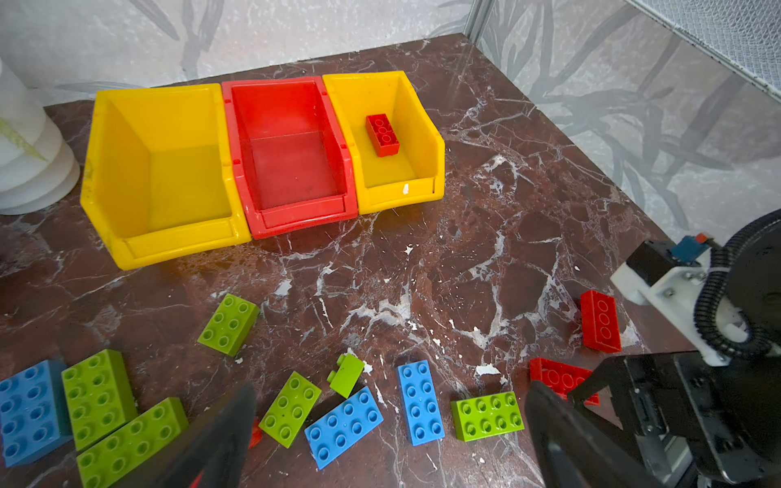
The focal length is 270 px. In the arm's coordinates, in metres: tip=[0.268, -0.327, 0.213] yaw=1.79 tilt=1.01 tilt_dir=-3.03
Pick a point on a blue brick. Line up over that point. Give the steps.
Blue brick: pixel (351, 421)
Spot straight below the gripper: (352, 411)
Offset right in the image: about -0.002 m
Offset up in the image: about -0.007 m
Image right, in the arm's axes = (cos(yaw), sin(yaw)) = (cos(1.79), sin(1.79)) = (-0.217, 0.976)
Image up, in the arm's axes = (-sin(yaw), cos(yaw)) = (-0.976, -0.217)
Move = offset right * image right + offset up * image up = -0.002 * (-0.217, 0.976) + (-0.007) * (-0.976, -0.217) = (0.007, 0.000) m
Goal = tip + move = (0.268, -0.327) + (0.007, 0.000) = (0.275, -0.327) m
Length of the move = sqrt(0.007^2 + 0.000^2) = 0.007 m
Lined up before moving (within 0.02 m)? 0.007 < 0.02, so yes
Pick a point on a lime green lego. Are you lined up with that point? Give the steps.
Lime green lego: pixel (99, 395)
Spot straight below the gripper: (352, 411)
Offset right in the image: about -0.210 m
Offset up in the image: about 0.012 m
Image right, in the arm's axes = (cos(yaw), sin(yaw)) = (cos(1.79), sin(1.79)) = (-0.217, 0.976)
Image up, in the arm's axes = (-sin(yaw), cos(yaw)) = (-0.976, -0.217)
Move = offset right * image right + offset up * image up = -0.210 * (-0.217, 0.976) + 0.012 * (-0.976, -0.217) = (0.034, -0.208) m
Goal = tip + move = (0.268, -0.327) + (0.034, -0.208) = (0.302, -0.535) m
Length of the move = sqrt(0.034^2 + (-0.208)^2) = 0.211 m
Lined up (within 0.02 m)? 0.211 >= 0.02, so no
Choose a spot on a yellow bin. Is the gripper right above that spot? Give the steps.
Yellow bin: pixel (161, 204)
Spot straight below the gripper: (352, 411)
Offset right in the image: about -0.240 m
Offset up in the image: about 0.203 m
Image right, in the arm's axes = (cos(yaw), sin(yaw)) = (cos(1.79), sin(1.79)) = (-0.217, 0.976)
Image up, in the arm's axes = (-sin(yaw), cos(yaw)) = (-0.976, -0.217)
Move = offset right * image right + offset up * image up = -0.240 * (-0.217, 0.976) + 0.203 * (-0.976, -0.217) = (-0.146, -0.278) m
Goal = tip + move = (0.268, -0.327) + (-0.146, -0.278) = (0.122, -0.605) m
Length of the move = sqrt((-0.146)^2 + (-0.278)^2) = 0.314 m
Lined up (within 0.02 m)? 0.314 >= 0.02, so no
